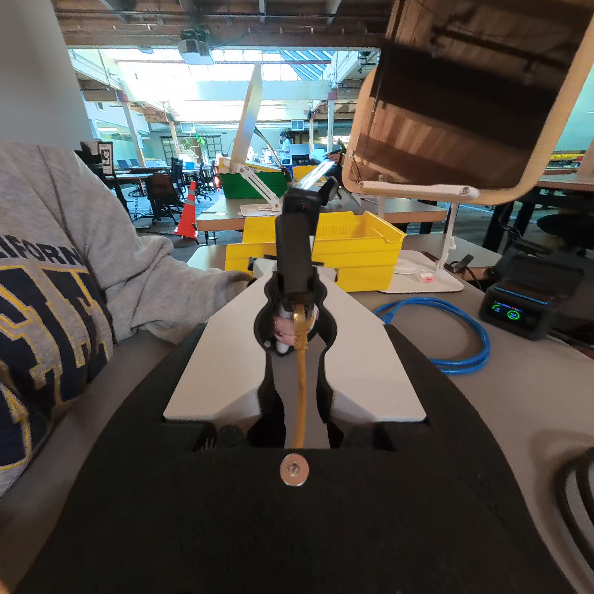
point (118, 191) depth (centimeters): 354.1
camera depth of point (192, 499) (centimeters): 4.6
point (37, 250) range from camera (centimeters): 23.4
point (591, 470) distance to camera (centimeters): 18.9
deeper of point (214, 25) and point (452, 23): point (214, 25)
depth of point (427, 365) (centimeters): 7.8
range point (118, 191) to point (192, 499) (centimeters): 457.3
point (452, 23)–point (214, 25) distance (centimeters): 609.2
